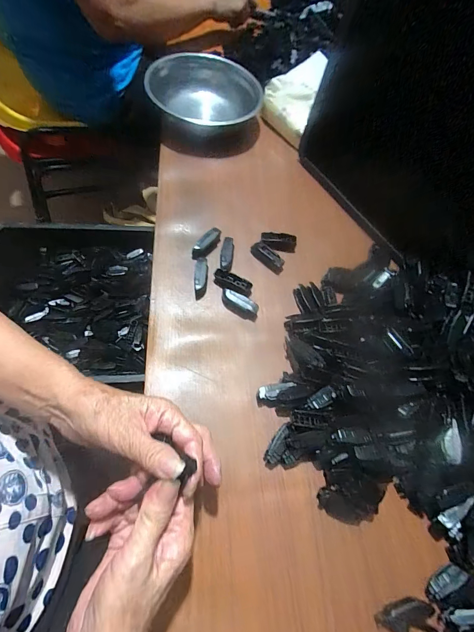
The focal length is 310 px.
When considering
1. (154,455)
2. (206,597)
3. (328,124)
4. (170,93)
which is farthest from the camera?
(170,93)

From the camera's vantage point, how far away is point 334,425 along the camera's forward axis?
346 millimetres

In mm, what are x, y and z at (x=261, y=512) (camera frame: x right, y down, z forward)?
(25, 207, 326)

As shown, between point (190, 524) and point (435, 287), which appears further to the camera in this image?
point (435, 287)

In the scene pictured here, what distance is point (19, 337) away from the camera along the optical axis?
0.283 m

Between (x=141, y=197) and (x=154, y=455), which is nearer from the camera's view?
(x=154, y=455)

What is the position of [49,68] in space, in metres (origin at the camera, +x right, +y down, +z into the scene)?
(-0.465, -0.615, 0.764)

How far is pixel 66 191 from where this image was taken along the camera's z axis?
1.011 meters

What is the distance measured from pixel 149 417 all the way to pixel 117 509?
73 millimetres

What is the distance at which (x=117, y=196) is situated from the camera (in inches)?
41.17

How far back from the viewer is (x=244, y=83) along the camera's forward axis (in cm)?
64.4

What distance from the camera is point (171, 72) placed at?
2.017 ft

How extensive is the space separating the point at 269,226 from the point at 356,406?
29.1cm

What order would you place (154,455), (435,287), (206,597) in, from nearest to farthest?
(154,455)
(206,597)
(435,287)

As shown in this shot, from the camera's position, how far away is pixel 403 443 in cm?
34.2

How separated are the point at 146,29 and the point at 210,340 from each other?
0.718 meters

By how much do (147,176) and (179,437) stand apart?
96.3cm

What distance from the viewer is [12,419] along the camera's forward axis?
38.8cm

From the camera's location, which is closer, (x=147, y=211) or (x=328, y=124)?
(x=328, y=124)

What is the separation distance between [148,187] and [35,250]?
0.407 m

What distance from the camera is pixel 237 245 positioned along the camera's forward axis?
479mm

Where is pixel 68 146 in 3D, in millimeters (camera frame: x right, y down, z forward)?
(-496, -499, 908)

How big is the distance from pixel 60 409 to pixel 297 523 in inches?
10.37
